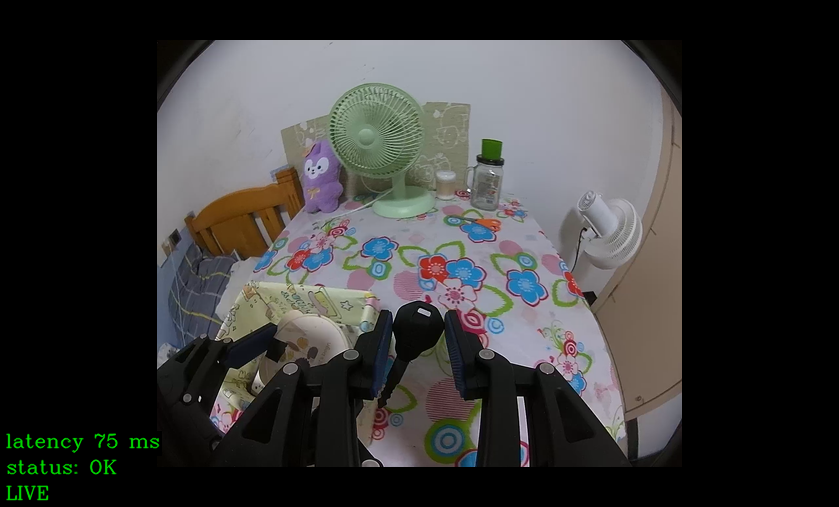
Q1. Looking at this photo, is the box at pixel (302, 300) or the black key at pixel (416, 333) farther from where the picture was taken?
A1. the box

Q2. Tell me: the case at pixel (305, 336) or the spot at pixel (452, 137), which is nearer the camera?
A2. the case at pixel (305, 336)

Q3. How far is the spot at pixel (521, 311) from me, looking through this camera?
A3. 27.3 cm

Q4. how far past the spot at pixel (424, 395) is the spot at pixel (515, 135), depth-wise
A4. 26.7 cm

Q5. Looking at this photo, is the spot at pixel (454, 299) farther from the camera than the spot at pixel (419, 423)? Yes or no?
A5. yes

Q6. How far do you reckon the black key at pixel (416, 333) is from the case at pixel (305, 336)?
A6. 8.0 cm

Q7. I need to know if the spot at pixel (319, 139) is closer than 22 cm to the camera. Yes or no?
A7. no

